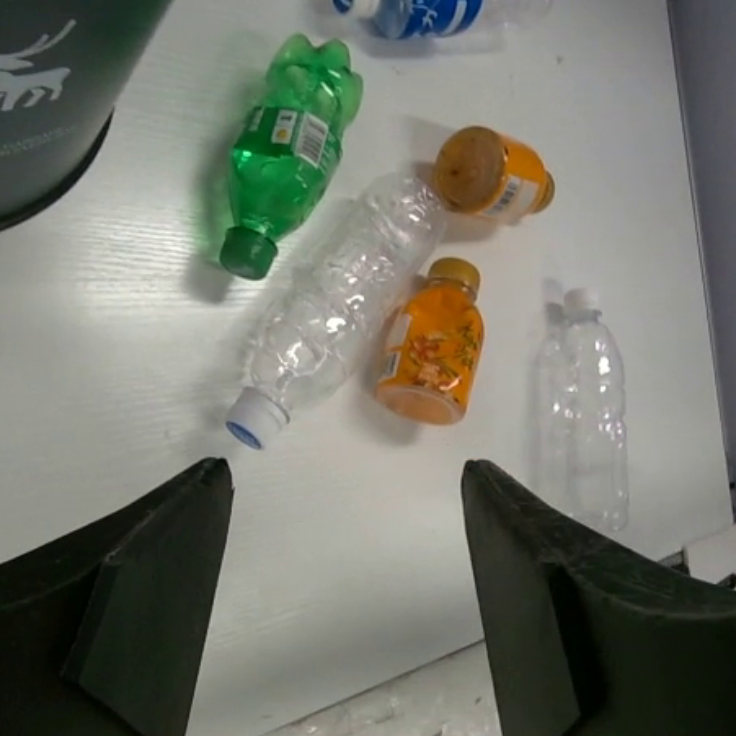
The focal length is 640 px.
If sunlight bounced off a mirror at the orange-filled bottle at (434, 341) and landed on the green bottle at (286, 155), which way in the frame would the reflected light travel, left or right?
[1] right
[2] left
2
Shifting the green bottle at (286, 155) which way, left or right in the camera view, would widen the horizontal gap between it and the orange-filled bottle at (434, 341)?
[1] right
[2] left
2
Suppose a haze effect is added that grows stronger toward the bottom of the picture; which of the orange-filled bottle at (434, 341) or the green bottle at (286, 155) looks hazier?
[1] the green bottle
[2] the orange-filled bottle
2
